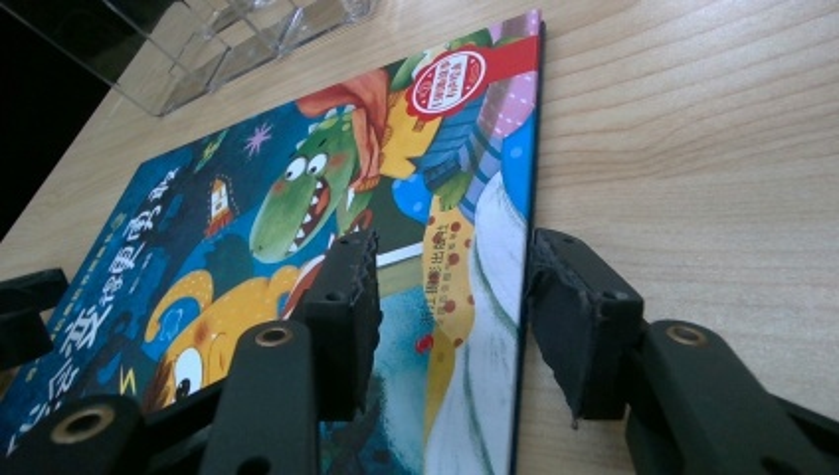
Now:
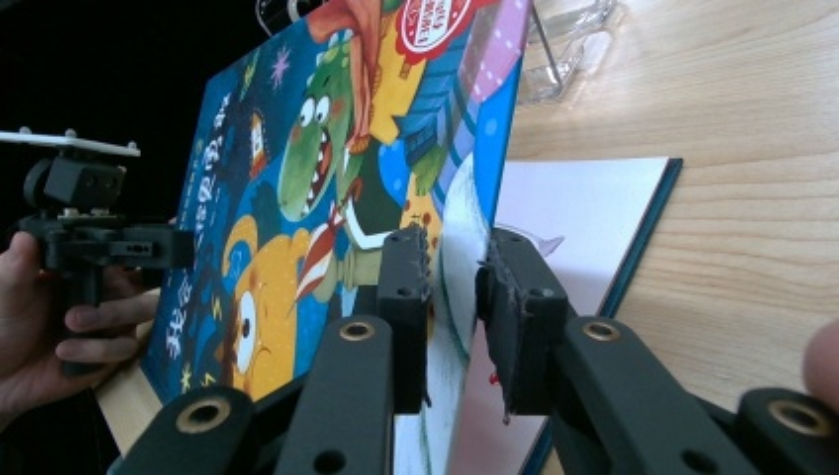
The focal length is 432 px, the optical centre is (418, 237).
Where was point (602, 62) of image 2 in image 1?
out of view
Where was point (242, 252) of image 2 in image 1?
moved
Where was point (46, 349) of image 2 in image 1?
out of view
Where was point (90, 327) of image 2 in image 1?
out of view
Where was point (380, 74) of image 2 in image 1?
moved
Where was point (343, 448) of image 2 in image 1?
on the gripper
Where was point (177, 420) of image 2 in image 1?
on the gripper
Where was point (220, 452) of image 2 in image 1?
on the gripper
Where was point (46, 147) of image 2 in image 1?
out of view
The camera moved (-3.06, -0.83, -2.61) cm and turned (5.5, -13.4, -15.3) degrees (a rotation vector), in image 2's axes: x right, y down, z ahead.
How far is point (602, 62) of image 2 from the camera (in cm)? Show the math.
Same point in image 1: out of view, so can't triangulate
Depth by eye ≈ 29.0 cm
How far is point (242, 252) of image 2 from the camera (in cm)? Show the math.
Same point in image 1: it moved, so can't triangulate
Depth by eye ≈ 21.6 cm
